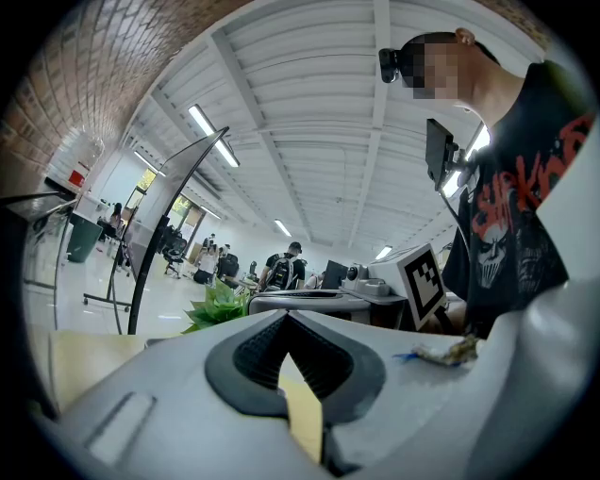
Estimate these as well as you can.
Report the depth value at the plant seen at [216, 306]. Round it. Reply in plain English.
Depth: 0.3 meters.
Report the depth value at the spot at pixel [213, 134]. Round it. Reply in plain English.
Depth: 0.7 meters.
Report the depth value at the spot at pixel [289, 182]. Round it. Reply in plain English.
Depth: 2.8 meters.
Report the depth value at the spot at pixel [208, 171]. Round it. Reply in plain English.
Depth: 3.3 meters.
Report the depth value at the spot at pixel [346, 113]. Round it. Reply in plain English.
Depth: 1.3 meters.
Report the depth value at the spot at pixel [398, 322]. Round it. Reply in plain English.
Depth: 0.1 meters.
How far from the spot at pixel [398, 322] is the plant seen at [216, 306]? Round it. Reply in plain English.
Straight line: 0.3 meters.
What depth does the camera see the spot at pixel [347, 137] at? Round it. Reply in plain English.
Depth: 1.6 meters.
